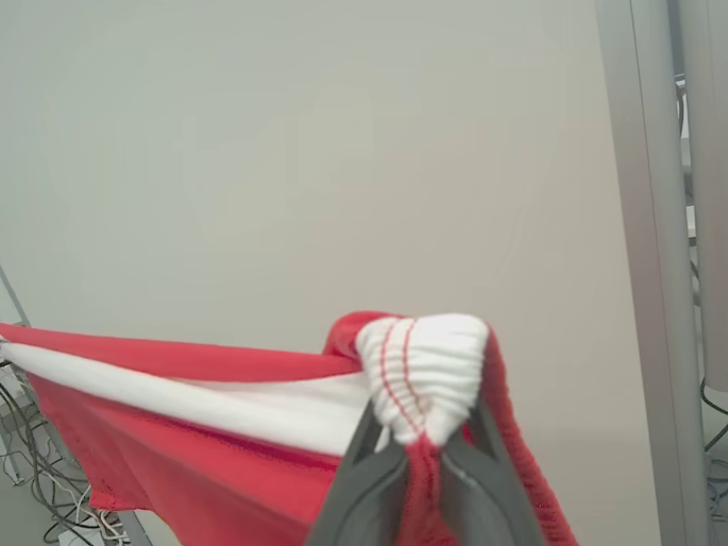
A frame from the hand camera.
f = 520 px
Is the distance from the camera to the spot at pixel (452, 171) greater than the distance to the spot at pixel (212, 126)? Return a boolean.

False

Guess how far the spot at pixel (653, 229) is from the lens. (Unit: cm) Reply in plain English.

The scene depth at the spot at pixel (653, 229) is 31.5 centimetres.

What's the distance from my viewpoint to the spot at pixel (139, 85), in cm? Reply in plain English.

Looking through the camera, the spot at pixel (139, 85) is about 52.2 centimetres away.

